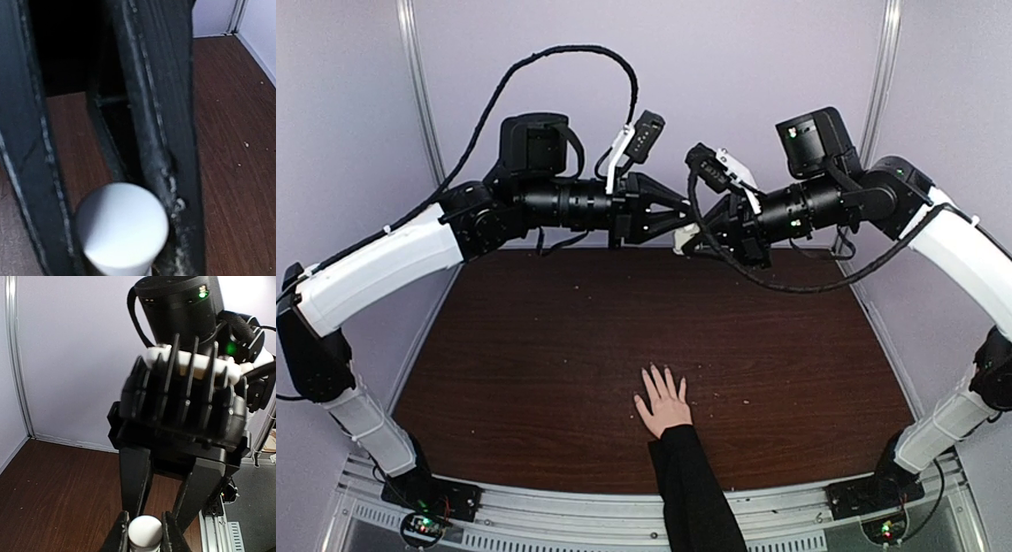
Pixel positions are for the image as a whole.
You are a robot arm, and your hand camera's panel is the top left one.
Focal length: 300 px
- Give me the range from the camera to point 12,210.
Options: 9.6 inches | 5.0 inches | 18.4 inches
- 18.4 inches
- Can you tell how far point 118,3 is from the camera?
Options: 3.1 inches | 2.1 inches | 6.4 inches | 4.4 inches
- 2.1 inches
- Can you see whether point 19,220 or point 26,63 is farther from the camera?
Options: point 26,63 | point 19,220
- point 19,220
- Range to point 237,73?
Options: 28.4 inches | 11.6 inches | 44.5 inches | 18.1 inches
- 28.4 inches
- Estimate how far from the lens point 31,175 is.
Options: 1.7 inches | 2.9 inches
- 1.7 inches
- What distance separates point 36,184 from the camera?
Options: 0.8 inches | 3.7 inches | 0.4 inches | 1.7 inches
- 1.7 inches
